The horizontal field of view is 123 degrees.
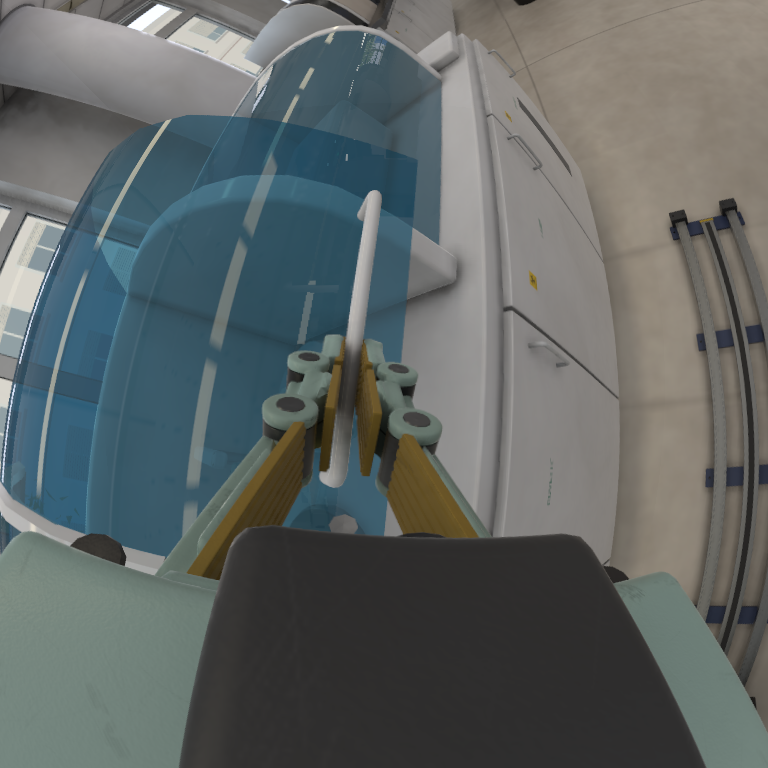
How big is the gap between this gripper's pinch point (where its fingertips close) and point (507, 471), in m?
0.342

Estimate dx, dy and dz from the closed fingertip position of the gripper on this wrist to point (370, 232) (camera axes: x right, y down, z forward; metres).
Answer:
(0.011, -0.096, 0.018)

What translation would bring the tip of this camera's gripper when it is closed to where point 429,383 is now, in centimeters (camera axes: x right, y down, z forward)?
(9.0, 0.4, 34.5)

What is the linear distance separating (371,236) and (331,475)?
15.2cm

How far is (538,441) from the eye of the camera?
0.529 m

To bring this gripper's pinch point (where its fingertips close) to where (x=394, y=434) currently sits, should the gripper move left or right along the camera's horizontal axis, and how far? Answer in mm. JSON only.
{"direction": "right", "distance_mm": 23}

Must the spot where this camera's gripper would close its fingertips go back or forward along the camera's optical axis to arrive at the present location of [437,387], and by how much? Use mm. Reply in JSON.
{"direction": "forward", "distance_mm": 330}

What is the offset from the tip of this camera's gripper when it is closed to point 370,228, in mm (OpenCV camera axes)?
(11, -99, 19)

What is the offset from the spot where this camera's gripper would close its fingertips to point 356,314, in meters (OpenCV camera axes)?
(0.003, -0.036, 0.005)

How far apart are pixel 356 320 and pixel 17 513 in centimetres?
29.1

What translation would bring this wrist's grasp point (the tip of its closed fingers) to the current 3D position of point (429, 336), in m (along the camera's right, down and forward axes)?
(0.093, -0.072, 0.367)

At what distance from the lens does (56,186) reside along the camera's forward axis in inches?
45.66

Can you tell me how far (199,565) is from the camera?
6.1 centimetres

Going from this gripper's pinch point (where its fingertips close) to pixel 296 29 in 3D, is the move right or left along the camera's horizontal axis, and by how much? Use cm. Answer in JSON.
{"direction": "left", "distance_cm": 56.9}

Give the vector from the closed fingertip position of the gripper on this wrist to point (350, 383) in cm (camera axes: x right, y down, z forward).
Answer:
(0.1, 0.5, -0.4)

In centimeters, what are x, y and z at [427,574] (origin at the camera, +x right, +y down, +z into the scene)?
(0.3, 1.3, 2.2)

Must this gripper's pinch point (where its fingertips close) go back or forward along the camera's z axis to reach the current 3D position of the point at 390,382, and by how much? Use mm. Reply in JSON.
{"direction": "back", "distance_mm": 35}

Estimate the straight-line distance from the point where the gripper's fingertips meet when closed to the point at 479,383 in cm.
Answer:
31.1

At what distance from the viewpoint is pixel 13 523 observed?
14.7cm
